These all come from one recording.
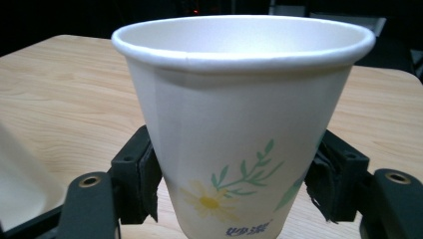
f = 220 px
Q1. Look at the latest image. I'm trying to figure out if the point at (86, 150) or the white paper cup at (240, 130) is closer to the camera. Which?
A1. white paper cup at (240, 130)

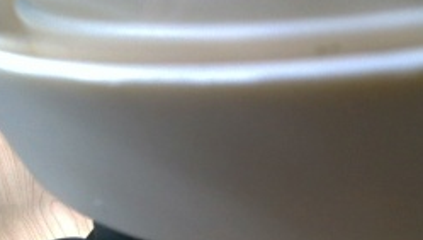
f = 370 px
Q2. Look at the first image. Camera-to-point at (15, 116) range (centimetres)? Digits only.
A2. 31.1

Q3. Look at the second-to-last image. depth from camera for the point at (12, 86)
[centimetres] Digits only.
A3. 38.1

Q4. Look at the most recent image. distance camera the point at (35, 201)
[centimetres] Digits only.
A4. 31.2

